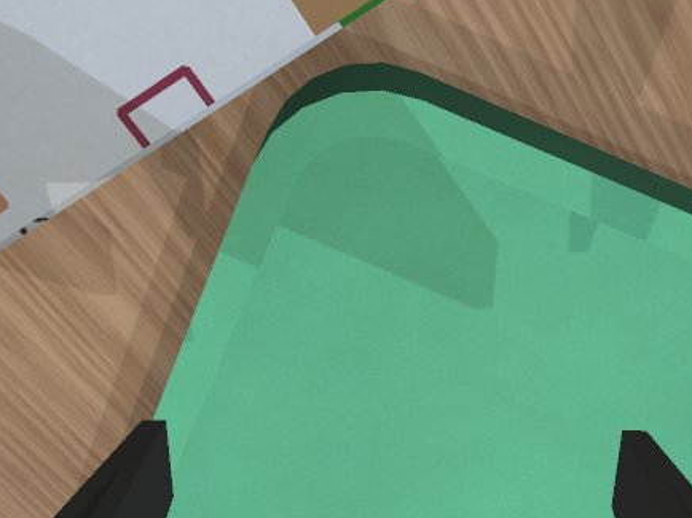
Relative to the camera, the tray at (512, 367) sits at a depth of 16 cm.
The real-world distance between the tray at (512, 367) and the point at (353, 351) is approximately 3 cm.
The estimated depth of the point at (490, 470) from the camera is 17 cm.
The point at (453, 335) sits 15 cm from the camera.
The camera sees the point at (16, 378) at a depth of 17 cm.
